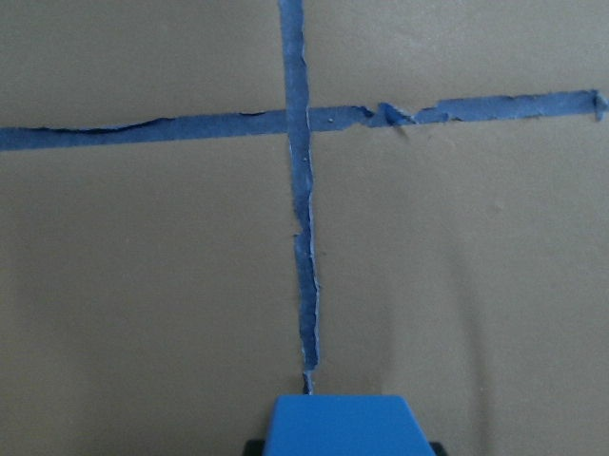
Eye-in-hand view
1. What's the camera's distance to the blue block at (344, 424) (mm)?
approx. 141mm
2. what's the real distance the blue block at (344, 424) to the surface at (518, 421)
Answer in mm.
approx. 90mm
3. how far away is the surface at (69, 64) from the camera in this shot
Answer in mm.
approx. 185mm
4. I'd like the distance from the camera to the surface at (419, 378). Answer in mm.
approx. 184mm
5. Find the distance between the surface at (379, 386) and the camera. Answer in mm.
approx. 184mm
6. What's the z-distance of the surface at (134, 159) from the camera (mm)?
approx. 185mm
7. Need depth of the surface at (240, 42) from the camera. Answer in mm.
approx. 184mm
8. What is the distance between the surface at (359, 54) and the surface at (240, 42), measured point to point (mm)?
approx. 50mm
